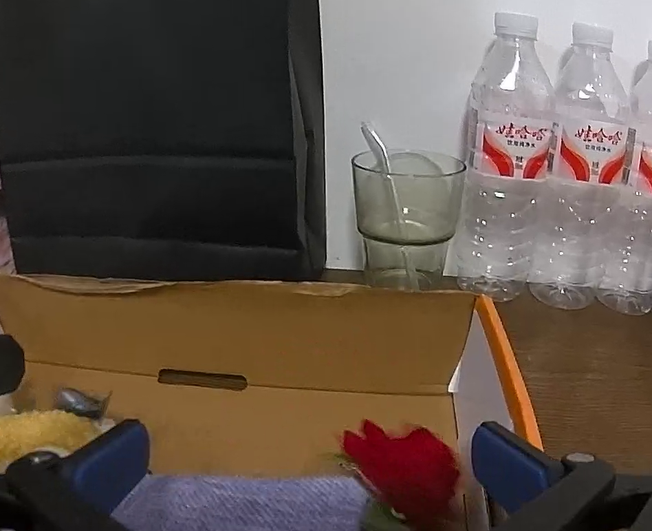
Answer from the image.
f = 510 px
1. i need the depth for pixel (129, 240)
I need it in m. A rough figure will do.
0.37
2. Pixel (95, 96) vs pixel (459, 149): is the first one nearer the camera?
yes
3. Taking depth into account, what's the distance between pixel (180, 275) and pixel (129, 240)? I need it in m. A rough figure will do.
0.05
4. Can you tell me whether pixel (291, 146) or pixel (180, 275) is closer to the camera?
pixel (291, 146)
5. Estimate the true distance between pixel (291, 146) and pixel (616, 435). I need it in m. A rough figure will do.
0.27
